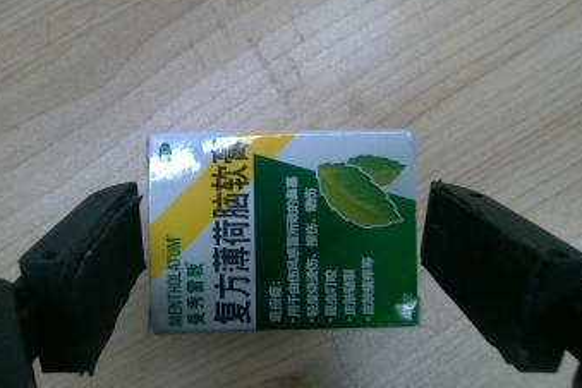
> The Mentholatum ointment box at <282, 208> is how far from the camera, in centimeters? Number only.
8.0
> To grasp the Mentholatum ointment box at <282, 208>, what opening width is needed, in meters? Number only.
0.057
